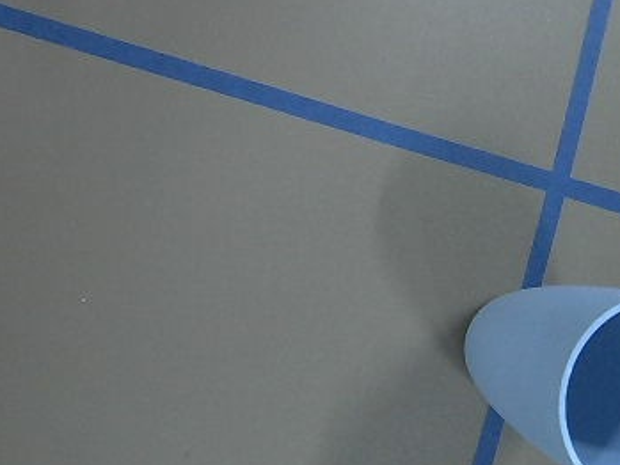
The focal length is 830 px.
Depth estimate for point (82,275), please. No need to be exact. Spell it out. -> Thirty-seven centimetres.
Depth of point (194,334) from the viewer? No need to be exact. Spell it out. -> Thirty-eight centimetres.
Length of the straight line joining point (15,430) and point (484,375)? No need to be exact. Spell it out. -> Twenty-one centimetres.
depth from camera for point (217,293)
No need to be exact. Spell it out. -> Thirty-eight centimetres.
